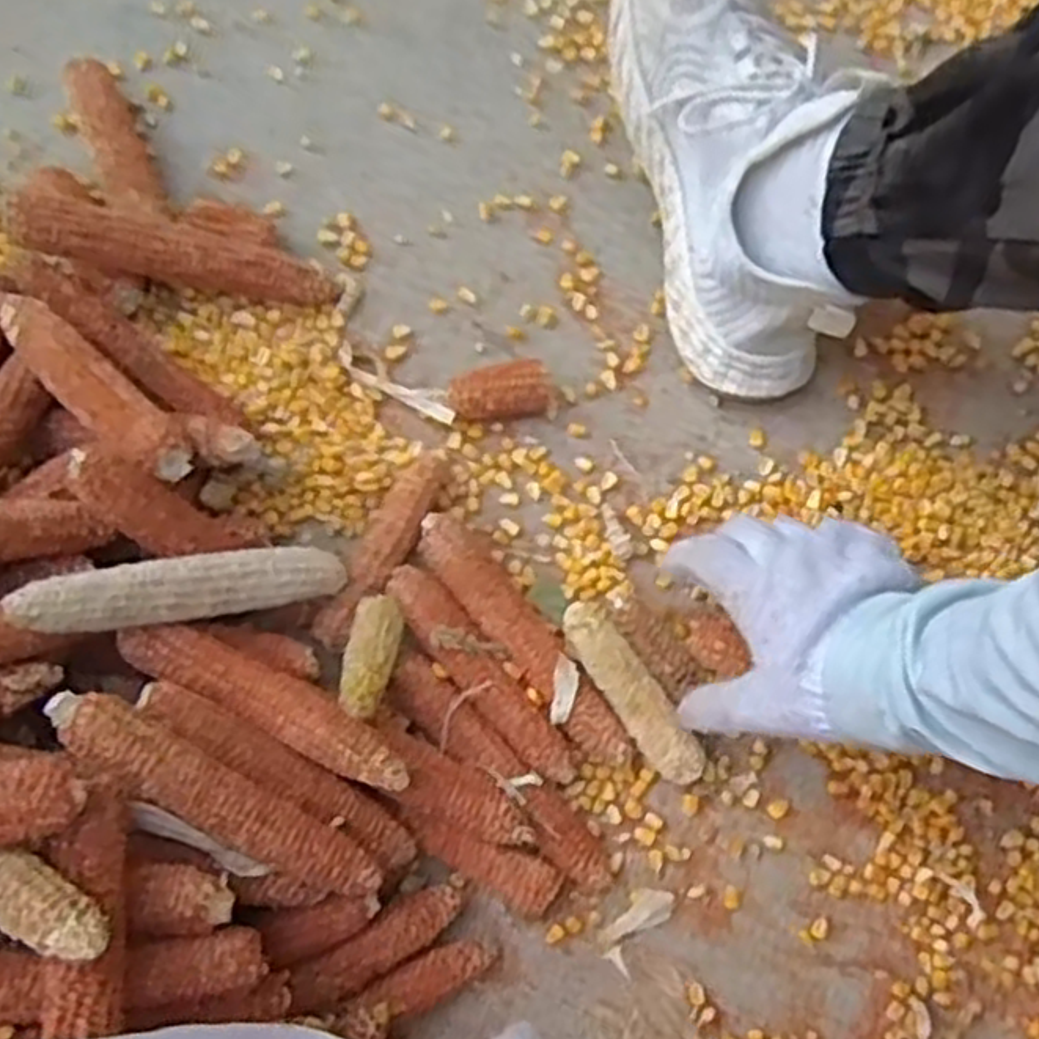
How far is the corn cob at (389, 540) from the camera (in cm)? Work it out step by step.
Endpoints: (434, 453), (329, 649)
Physical size ≈ 12.7 cm
Size in the image = √((434 - 329)² + (649 - 453)²) = 222 px
Focal length ≈ 1060 px
Distance = focal length · physical size / size in the image = 1060 · 12.7 / 222 = 60.6 cm
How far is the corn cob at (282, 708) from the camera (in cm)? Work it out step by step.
Endpoints: (122, 632), (410, 782)
Physical size ≈ 16.3 cm
Size in the image = √((410 - 122)² + (782 - 632)²) = 325 px
Distance = focal length · physical size / size in the image = 1060 · 16.3 / 325 = 53.2 cm
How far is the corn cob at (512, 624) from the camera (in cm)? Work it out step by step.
Endpoints: (426, 517), (626, 761)
Physical size ≈ 17.8 cm
Size in the image = √((626 - 426)² + (761 - 517)²) = 315 px
Distance = focal length · physical size / size in the image = 1060 · 17.8 / 315 = 59.9 cm
